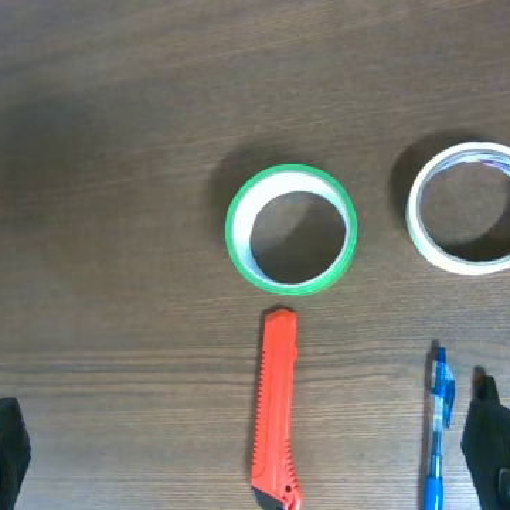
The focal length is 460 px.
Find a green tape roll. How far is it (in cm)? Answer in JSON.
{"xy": [284, 179], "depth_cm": 32.8}
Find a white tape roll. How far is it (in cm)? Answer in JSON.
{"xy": [495, 155], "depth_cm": 31.7}
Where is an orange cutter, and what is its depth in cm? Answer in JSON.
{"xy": [274, 479], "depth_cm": 33.2}
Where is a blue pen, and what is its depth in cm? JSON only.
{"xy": [444, 381], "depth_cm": 32.0}
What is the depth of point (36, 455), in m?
0.388
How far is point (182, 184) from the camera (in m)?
0.388
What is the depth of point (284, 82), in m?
0.379
